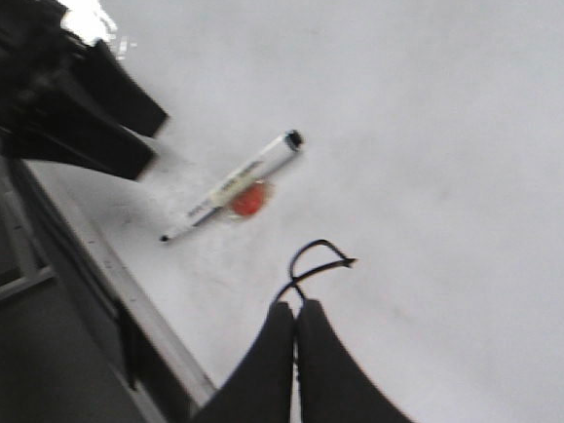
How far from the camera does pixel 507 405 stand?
0.26m

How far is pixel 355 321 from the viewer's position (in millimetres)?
309

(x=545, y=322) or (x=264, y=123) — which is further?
(x=264, y=123)

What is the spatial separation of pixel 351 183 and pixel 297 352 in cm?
24.8

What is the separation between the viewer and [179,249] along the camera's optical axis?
392 millimetres

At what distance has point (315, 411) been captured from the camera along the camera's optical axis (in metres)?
0.07

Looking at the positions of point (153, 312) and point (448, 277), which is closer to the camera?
point (448, 277)

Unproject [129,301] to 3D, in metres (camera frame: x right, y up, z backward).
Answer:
(-0.126, -0.074, -0.401)

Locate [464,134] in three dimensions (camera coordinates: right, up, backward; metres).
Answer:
(0.113, 0.048, -0.293)

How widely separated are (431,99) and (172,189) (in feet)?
0.72

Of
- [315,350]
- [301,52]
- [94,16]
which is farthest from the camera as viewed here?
[94,16]

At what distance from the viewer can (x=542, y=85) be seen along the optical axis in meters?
0.28

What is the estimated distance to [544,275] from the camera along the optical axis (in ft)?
0.85

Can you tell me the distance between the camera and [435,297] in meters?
0.29

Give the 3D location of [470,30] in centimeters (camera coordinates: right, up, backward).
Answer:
(12.1, 11.5, -30.1)

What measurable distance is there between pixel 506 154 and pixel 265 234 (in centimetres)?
17.1

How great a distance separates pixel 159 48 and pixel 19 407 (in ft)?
3.31

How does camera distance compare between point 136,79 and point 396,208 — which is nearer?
point 396,208

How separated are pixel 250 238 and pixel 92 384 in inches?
38.54

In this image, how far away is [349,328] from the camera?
31.1 cm

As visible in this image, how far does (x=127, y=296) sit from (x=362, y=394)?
1.187 ft

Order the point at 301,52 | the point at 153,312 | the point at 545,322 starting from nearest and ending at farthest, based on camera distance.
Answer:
the point at 545,322 < the point at 301,52 < the point at 153,312

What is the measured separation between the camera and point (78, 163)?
0.27 m
